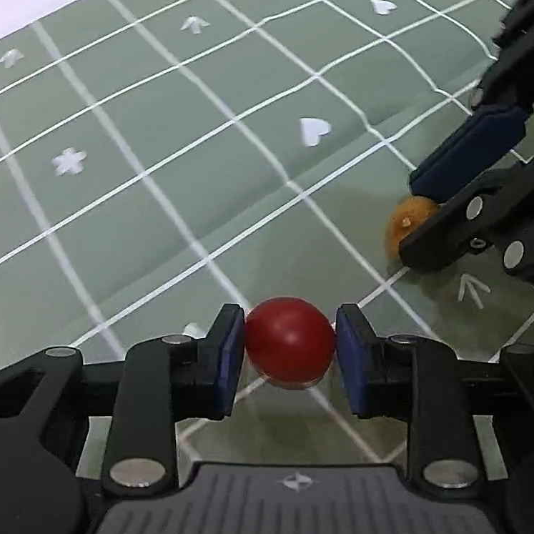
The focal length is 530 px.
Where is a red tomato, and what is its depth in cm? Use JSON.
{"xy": [287, 331], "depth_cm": 15.0}
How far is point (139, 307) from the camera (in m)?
0.188
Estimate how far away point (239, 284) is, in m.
0.196
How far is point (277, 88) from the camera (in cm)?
25.1
